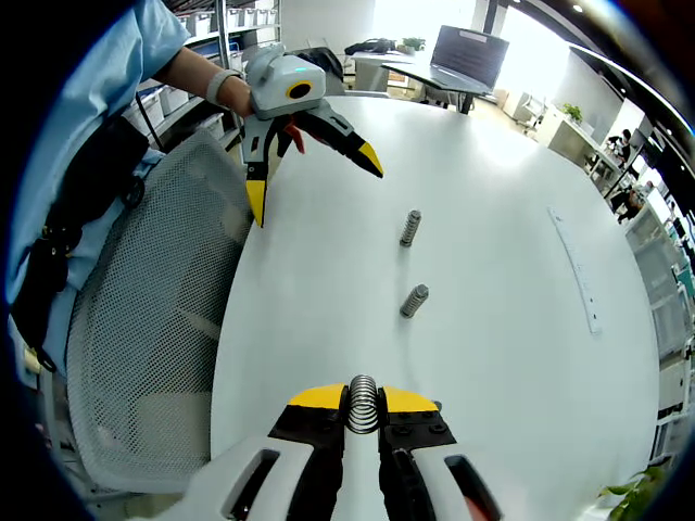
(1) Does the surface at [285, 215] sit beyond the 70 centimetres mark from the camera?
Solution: No
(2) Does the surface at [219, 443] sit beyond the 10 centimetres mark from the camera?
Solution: Yes
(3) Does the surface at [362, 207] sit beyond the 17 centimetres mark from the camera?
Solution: Yes
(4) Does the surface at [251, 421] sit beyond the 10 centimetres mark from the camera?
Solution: Yes
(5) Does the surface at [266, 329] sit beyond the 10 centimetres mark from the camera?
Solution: Yes
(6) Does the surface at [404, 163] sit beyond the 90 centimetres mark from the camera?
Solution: No
